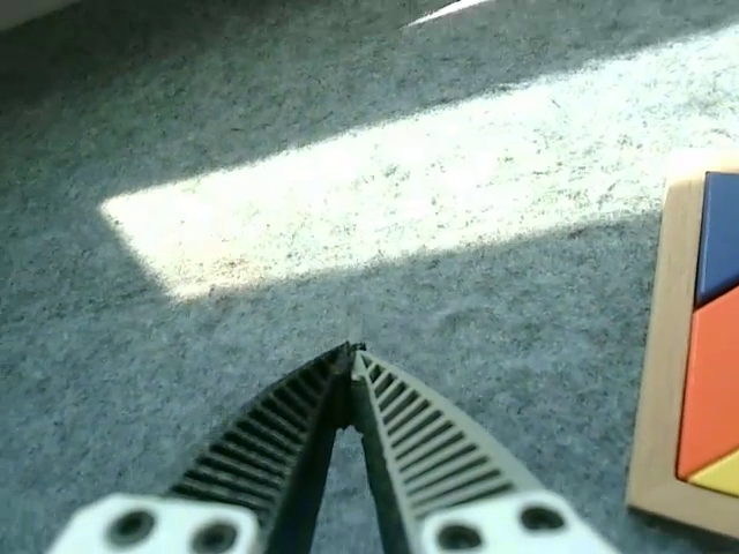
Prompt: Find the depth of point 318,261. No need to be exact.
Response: 21cm or so.

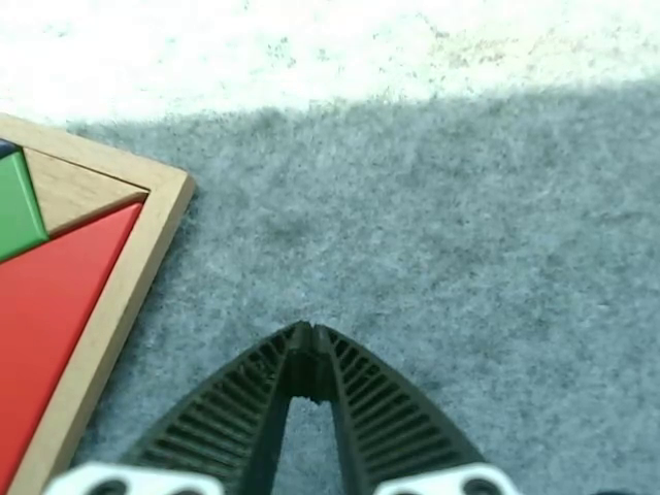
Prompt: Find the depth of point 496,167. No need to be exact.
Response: 16cm or so.

